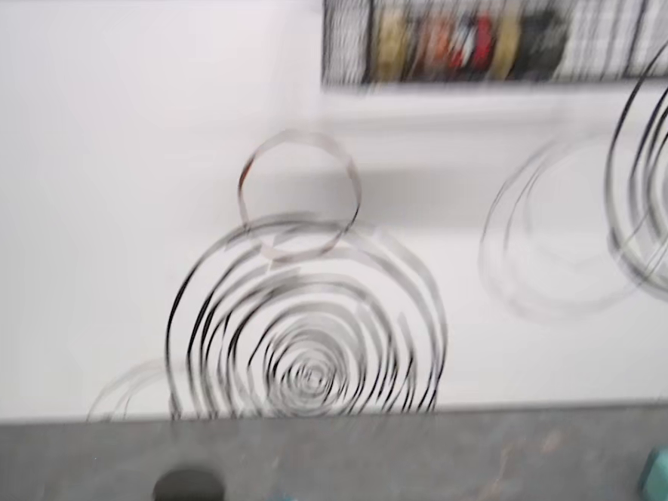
For this image, is the camera closer to the spot at pixel (169, 446) or not, when compared with the spot at pixel (269, 337)?
Yes.
Depth to the spot at pixel (387, 126), please. Answer in a sentence.
The spot at pixel (387, 126) sits about 51.5 centimeters away.
Roughly how far is the spot at pixel (429, 483) from the spot at pixel (607, 8) in the actual scene? Answer in a sentence.
It's about 40.4 centimeters.
What margin of depth does the spot at pixel (213, 379) have over the spot at pixel (429, 483)? Tell me briefly.
Approximately 9.7 centimeters.
What's the camera's distance to the spot at pixel (562, 342)? Tell me briefly.
Maybe 61.0 centimeters.
What's the range from the camera to the spot at pixel (607, 8)? Tell me briefly.
49.0 centimeters from the camera.
